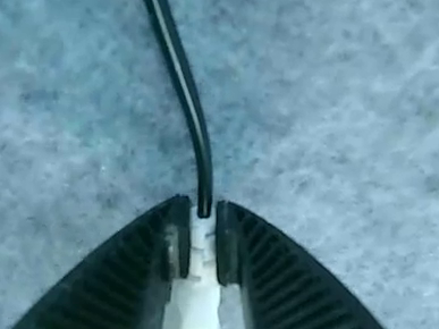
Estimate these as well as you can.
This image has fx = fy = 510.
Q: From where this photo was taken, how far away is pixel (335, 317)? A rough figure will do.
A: about 9 cm
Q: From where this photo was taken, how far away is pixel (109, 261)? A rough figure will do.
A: about 10 cm
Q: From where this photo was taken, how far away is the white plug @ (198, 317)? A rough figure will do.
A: about 13 cm
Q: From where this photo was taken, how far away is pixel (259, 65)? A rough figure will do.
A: about 11 cm
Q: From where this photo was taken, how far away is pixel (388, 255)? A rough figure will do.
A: about 13 cm
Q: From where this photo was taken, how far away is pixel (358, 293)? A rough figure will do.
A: about 14 cm
